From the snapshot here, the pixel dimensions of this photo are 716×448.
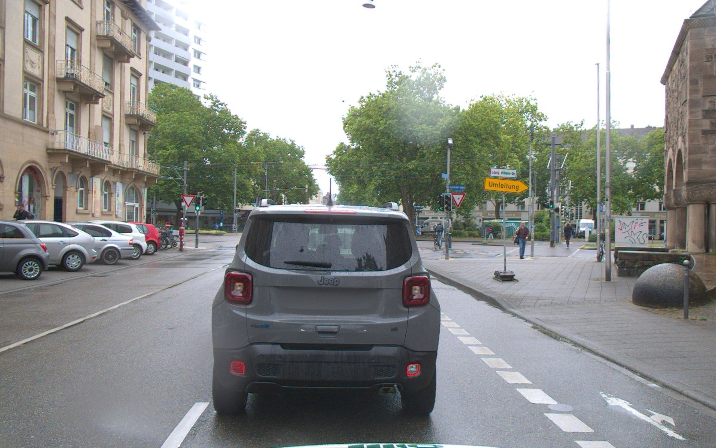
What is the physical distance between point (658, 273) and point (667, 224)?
39.8 feet

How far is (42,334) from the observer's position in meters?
8.40

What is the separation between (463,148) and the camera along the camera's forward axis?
7215 centimetres

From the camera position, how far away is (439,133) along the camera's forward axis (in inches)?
2715

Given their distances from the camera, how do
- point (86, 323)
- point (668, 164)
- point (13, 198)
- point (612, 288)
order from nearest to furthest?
point (86, 323) < point (612, 288) < point (668, 164) < point (13, 198)

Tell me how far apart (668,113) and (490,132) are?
5233cm

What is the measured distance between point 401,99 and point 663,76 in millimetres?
51975

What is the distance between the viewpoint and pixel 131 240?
22798 millimetres

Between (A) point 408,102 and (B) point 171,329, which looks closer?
(B) point 171,329

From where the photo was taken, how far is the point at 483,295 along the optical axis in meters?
14.0

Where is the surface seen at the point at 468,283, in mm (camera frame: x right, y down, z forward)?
(2777, 1580, 15901)

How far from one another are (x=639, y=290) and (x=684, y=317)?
146cm

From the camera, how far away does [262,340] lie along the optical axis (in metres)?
4.26

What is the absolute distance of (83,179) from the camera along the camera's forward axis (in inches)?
1358

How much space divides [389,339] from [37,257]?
15056mm

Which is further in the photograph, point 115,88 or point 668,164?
point 115,88

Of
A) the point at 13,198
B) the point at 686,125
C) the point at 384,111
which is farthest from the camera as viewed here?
the point at 384,111

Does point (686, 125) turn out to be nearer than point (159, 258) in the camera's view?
Yes

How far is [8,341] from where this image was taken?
26.5 ft

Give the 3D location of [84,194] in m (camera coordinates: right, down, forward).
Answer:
(-16.11, -1.40, 34.70)

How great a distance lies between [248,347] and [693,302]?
31.5 ft

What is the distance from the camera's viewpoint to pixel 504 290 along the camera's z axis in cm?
1404

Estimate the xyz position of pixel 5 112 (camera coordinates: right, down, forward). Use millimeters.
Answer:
(-15438, -4418, 25930)
